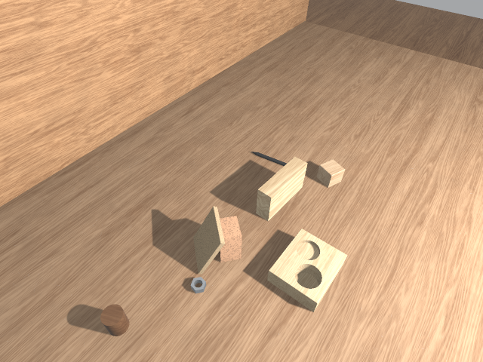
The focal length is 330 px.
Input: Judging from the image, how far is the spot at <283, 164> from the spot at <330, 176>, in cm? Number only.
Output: 13.6
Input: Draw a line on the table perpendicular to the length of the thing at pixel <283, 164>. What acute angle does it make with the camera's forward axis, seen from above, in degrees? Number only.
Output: 30
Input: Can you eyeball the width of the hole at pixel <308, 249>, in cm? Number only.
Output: 4.7
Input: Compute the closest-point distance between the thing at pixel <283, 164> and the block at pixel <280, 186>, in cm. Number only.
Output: 4.3
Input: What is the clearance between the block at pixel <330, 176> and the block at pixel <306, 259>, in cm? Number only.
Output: 18.1
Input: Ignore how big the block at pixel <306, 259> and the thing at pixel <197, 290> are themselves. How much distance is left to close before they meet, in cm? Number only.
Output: 12.1
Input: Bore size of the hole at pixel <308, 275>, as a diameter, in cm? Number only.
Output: 5.1
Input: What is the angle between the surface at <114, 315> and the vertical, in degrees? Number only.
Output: 90
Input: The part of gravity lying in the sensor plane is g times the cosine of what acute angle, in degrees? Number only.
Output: 46
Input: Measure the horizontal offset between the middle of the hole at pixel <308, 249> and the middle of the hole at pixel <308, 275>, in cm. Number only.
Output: 5.8
